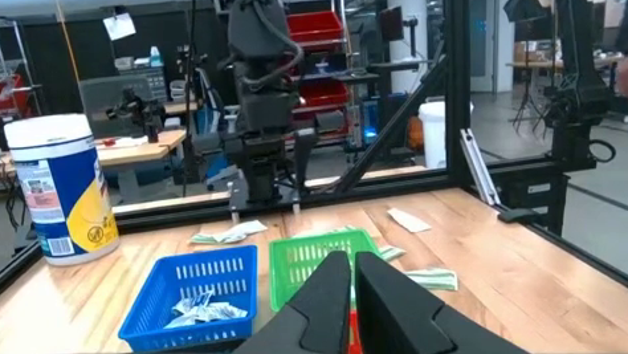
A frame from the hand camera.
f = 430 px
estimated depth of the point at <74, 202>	582 mm
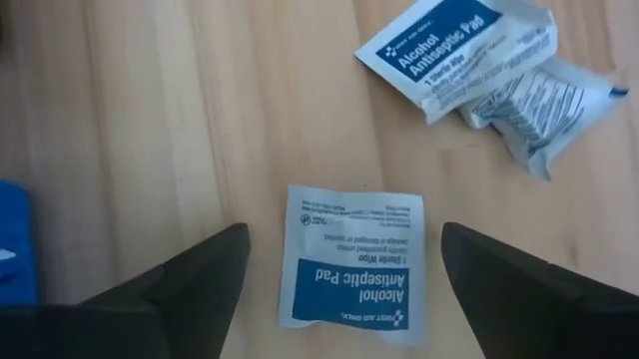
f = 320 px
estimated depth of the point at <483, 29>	104 mm
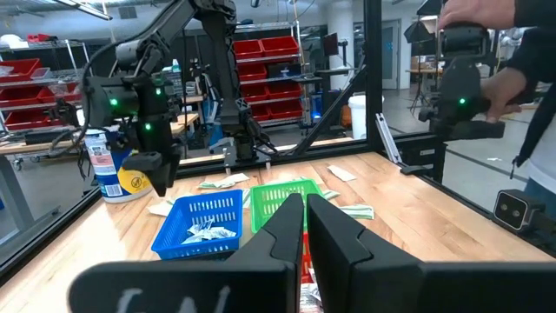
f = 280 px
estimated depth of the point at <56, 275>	406 mm
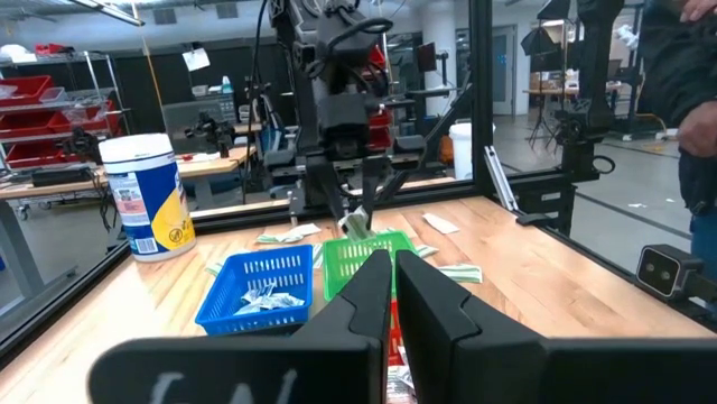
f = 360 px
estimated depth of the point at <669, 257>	372 mm
